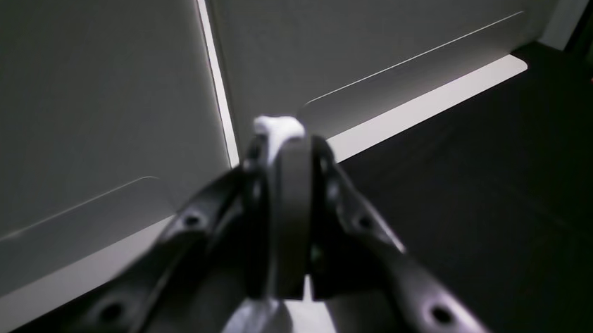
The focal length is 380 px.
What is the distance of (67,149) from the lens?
425mm

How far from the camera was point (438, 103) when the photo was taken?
0.723m

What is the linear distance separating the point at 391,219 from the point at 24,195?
46.8 cm

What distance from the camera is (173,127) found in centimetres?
48.7

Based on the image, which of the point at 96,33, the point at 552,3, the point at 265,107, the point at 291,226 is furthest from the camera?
the point at 552,3

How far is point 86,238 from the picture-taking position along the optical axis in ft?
1.688

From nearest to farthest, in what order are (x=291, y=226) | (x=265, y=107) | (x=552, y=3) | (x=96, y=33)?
(x=291, y=226) → (x=96, y=33) → (x=265, y=107) → (x=552, y=3)

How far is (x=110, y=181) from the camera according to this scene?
481mm

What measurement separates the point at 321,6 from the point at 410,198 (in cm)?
29.6

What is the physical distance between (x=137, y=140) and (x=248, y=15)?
200 mm

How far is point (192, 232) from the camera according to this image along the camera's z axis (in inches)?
3.12

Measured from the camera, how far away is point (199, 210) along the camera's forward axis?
0.086m

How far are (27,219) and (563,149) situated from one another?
2.559ft

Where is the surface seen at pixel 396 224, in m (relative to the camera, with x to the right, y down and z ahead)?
(0.141, 0.083, 0.545)

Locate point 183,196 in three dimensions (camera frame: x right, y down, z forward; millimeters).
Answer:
(-170, 45, 568)

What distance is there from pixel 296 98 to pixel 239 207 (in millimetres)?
493

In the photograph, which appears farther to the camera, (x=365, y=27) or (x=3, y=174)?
(x=365, y=27)

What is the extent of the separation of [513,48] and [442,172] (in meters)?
0.401

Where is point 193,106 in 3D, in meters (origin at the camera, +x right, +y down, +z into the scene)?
(-0.131, -0.075, 0.485)

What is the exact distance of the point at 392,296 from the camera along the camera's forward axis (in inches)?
2.55

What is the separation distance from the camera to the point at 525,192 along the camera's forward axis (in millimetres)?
571

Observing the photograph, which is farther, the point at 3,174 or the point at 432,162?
the point at 432,162

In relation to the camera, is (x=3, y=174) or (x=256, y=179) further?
(x=3, y=174)
